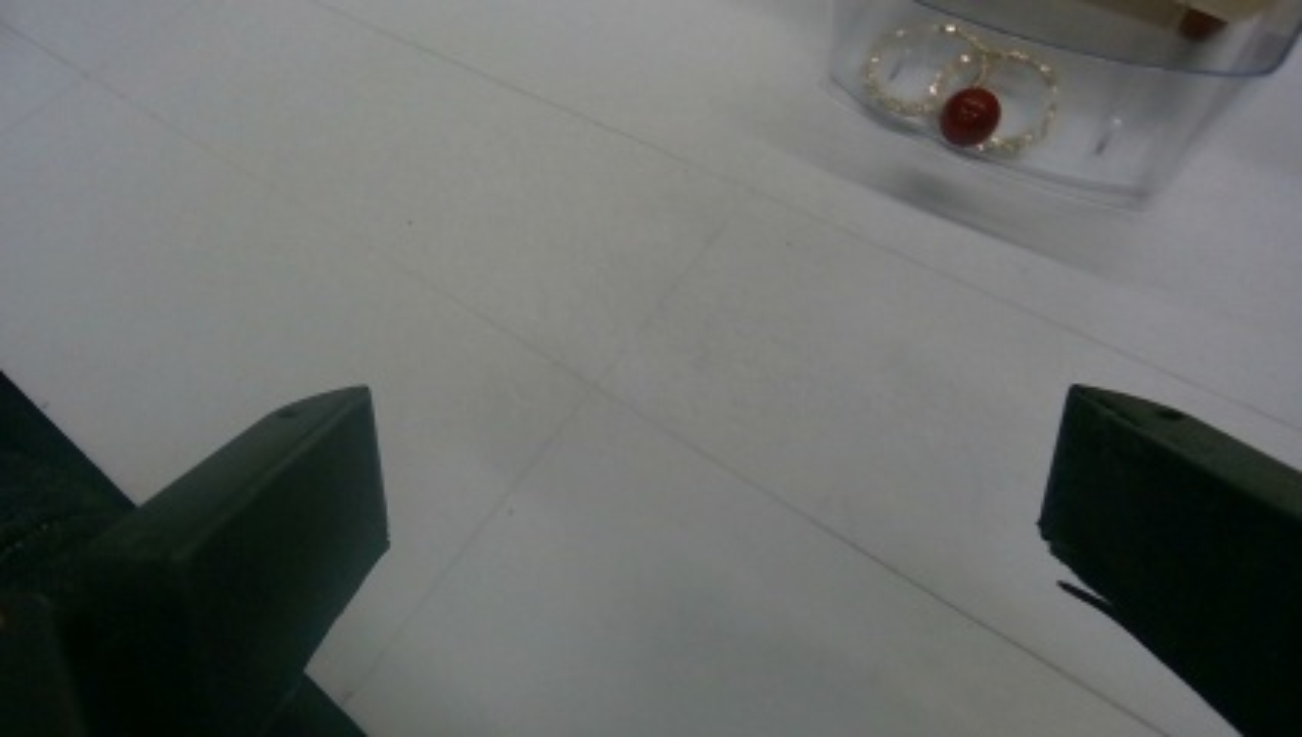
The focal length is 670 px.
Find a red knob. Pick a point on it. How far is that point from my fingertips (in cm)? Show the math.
Where the fingertips would meet: pixel (702, 406), depth ≈ 11.2 cm
Red knob: pixel (968, 115), depth ≈ 20.0 cm
Ahead = object depth − fingertip depth = 20.0 − 11.2 = 8.8 cm
Right of the fingertips ≈ 8.7 cm
Down from the fingertips ≈ -8.3 cm
Total distance = √(ahead² + right² + down²) = √(8.8² + 8.7² + (-8.3)²) = 14.9 cm
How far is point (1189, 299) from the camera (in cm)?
20.1
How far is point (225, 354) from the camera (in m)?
0.23
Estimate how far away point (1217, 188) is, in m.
0.22
